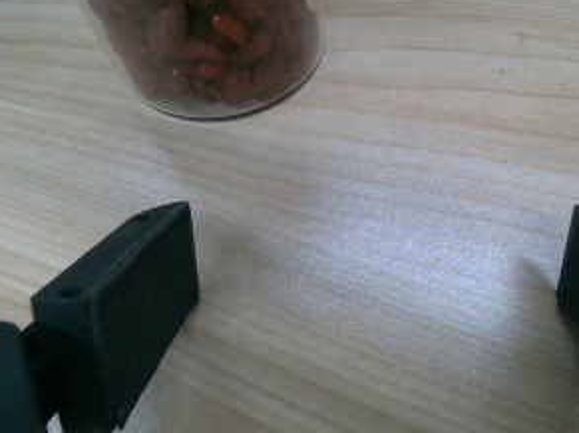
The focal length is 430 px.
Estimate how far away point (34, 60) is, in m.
0.135
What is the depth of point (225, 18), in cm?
9.9
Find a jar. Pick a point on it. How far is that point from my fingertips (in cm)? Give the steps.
Where the fingertips would meet: at (373, 219), depth ~ 11.2 cm
Jar: at (203, 20), depth ~ 9.8 cm
Ahead = object depth - fingertip depth = 9.8 - 11.2 = -1.4 cm
Right of the fingertips ~ -4.0 cm
Down from the fingertips ~ -4.6 cm
Straight-line distance = sqrt(ahead**2 + right**2 + down**2) = sqrt((-1.4)**2 + (-4.0)**2 + (-4.6)**2) = 6.3 cm
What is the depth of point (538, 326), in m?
0.096
